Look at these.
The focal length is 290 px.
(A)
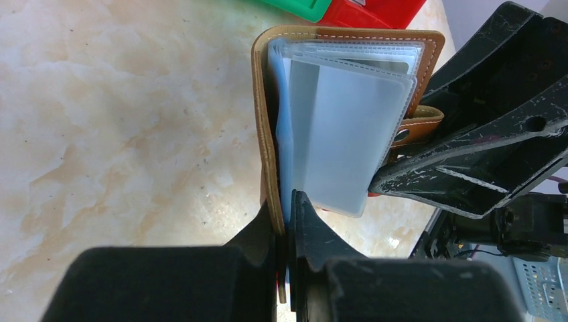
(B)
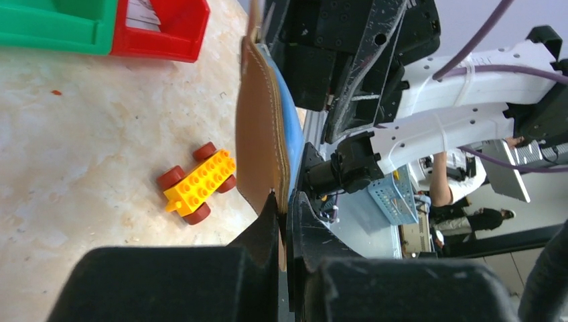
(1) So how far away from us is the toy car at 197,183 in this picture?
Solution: The toy car at 197,183 sits about 30.2 cm away.
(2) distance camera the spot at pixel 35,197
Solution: Maybe 21.0 cm.
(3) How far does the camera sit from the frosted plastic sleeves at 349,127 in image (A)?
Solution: Roughly 13.1 cm from the viewpoint.
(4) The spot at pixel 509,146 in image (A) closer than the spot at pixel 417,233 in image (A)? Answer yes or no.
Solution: yes
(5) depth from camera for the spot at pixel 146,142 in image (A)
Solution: It's about 19.1 cm away.
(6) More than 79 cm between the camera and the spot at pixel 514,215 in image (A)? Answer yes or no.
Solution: no
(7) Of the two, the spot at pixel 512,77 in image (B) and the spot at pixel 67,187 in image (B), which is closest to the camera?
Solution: That's the spot at pixel 67,187 in image (B).
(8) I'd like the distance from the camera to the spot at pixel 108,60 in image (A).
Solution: That's 18.0 cm.
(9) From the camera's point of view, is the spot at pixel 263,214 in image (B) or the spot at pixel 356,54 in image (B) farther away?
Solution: The spot at pixel 356,54 in image (B) lies farther out.
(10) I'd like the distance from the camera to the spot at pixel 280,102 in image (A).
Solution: About 11.1 cm from the camera.
